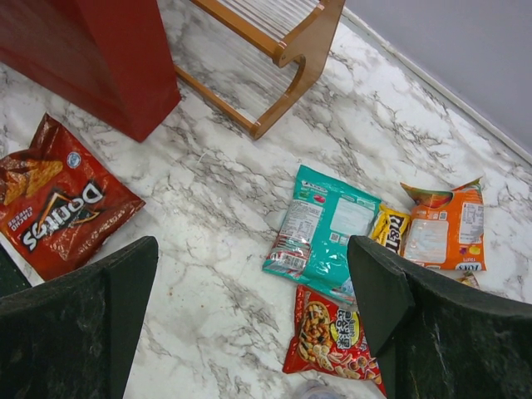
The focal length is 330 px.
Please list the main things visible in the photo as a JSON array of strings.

["Doritos bag", "teal packet", "orange packet", "yellow packet", "red snack packet", "brown wooden frame", "large red object", "marble-patterned surface", "black gripper fingers"]

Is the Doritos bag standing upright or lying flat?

Lying flat

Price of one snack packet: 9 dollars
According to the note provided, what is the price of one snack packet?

The price of one snack packet is 9 dollars.

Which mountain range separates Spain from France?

The Pyrenees separate Spain from France.

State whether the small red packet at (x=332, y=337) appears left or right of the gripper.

For the small red packet at (x=332, y=337), it's right.

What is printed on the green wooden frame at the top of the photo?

The wooden frame is brown rather than green, and no printing is visible on it.

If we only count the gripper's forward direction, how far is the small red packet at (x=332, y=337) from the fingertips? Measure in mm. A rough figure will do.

Approximately 45 millimetres.

